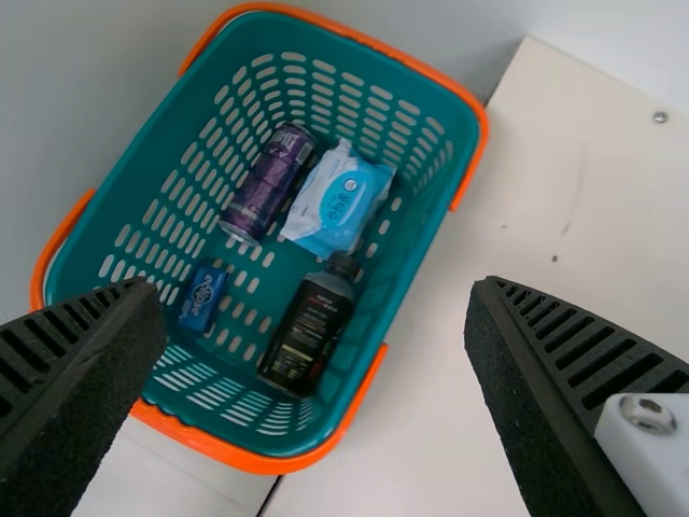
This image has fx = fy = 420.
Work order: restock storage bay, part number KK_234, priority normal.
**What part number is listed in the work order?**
The part number listed is KK_234.

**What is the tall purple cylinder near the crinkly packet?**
It is a drink can.

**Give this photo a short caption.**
Gripper above a basket of small goods

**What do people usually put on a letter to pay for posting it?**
A postage stamp

**In this image, which is closer: the point at 603,451 or the dark coffee bottle at 309,337?**
point at 603,451

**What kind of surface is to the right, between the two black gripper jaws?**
A plain white panel with a few marks

